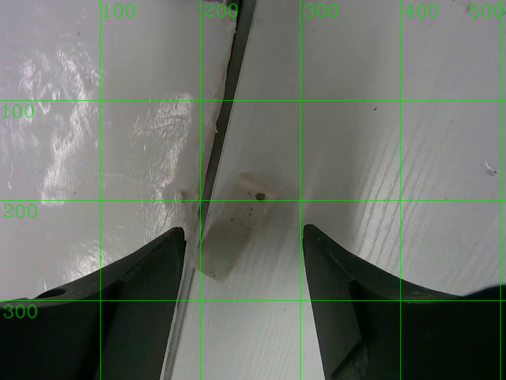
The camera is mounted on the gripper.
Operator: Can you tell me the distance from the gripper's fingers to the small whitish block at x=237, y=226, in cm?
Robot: 0.4 cm
